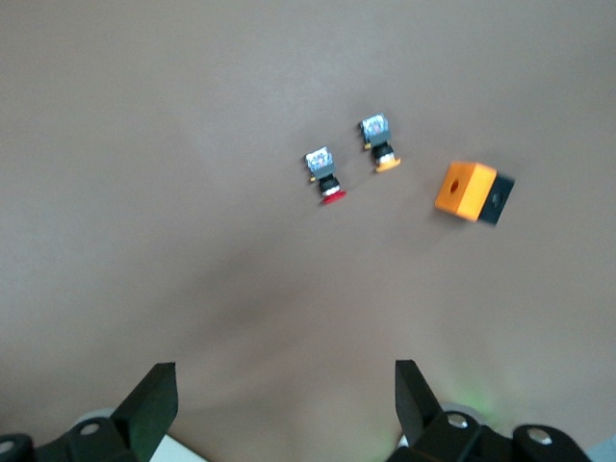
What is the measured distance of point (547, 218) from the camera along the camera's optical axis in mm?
617

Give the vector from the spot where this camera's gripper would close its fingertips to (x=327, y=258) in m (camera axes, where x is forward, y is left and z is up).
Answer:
(0.426, -0.038, 0.019)

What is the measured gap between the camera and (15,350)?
0.567 m

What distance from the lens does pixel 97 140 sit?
51.5cm

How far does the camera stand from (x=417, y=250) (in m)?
0.604

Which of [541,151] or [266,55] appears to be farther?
[541,151]

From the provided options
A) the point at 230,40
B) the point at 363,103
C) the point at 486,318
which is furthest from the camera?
the point at 486,318

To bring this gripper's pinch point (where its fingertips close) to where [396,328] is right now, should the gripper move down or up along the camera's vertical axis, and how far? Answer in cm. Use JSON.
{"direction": "down", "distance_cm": 10.4}

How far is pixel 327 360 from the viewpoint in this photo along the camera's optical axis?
2.069ft

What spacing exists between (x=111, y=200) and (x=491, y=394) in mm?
728

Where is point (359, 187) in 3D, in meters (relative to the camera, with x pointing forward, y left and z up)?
(0.569, -0.075, 0.069)

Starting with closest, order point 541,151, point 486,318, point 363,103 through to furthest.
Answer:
1. point 363,103
2. point 541,151
3. point 486,318

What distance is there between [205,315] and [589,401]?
74.3 centimetres

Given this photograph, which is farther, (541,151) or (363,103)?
(541,151)

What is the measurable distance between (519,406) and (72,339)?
79.2 cm

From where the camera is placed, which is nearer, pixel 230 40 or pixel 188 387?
pixel 230 40

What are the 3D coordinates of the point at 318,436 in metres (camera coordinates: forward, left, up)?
(0.663, -0.014, -0.365)

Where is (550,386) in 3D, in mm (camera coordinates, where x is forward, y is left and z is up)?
(695, -452, -290)

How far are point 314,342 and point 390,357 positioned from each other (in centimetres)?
13.8

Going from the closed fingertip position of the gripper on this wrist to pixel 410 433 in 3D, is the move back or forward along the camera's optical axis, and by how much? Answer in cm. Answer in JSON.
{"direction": "back", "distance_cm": 3.5}

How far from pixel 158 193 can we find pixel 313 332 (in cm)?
32.5

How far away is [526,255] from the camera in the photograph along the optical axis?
0.628 metres

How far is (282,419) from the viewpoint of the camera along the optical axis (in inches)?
25.43

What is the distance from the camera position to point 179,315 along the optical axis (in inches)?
23.00

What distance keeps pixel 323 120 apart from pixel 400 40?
0.157 meters

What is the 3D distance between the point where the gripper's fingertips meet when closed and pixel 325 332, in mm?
468

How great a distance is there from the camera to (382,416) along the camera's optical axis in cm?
66.9
